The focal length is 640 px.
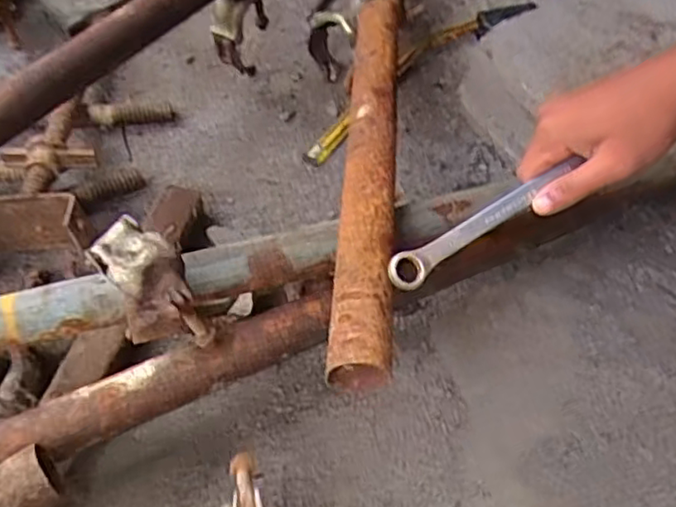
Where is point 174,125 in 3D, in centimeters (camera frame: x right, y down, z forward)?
(-21.5, -16.8, 81.1)

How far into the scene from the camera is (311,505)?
0.61 m

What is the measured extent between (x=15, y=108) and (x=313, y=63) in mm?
449

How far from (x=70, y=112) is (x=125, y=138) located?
0.08 metres

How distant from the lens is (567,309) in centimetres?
71.9

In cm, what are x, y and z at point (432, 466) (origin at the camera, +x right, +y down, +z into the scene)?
(8.6, 20.0, 63.2)

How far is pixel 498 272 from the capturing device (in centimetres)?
72.8

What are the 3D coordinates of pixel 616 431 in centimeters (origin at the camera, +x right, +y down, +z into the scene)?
(26.3, 16.8, 65.9)

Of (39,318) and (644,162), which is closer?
(644,162)

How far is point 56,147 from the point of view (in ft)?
2.24

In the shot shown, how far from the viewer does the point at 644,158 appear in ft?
1.43

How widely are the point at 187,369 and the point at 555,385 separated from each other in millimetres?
370

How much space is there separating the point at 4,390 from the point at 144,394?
0.16m

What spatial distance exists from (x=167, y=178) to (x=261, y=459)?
13.86 inches

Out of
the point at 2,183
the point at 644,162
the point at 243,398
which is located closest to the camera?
the point at 644,162

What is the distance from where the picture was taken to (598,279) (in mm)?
740

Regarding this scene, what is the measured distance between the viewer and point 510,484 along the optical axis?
2.066ft

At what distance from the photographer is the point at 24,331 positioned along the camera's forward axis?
0.52 meters

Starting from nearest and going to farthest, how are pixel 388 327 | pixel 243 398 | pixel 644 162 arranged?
pixel 644 162 → pixel 388 327 → pixel 243 398

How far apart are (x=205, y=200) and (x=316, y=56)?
27.0 centimetres

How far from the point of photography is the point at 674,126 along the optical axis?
43.3 cm

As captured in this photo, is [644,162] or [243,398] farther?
[243,398]

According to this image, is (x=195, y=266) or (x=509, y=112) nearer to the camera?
(x=195, y=266)
